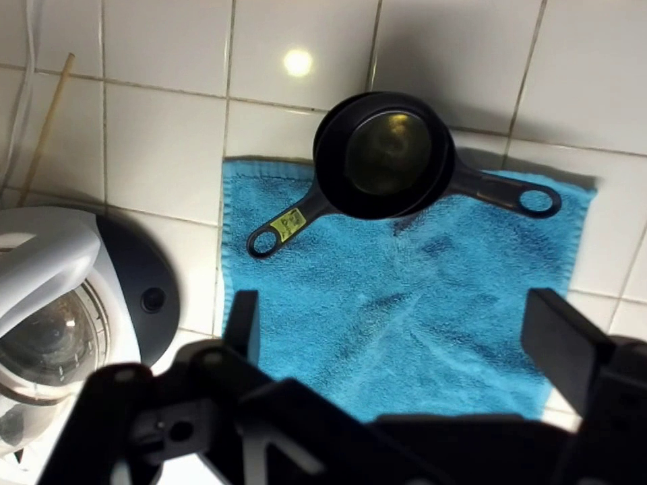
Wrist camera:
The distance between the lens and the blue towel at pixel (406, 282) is 0.421 m.
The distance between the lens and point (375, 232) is 0.414 m.
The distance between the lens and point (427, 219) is 0.397 m.
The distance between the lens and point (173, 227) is 0.450 m.
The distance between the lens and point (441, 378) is 0.444 m.
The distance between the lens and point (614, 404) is 0.093 m.
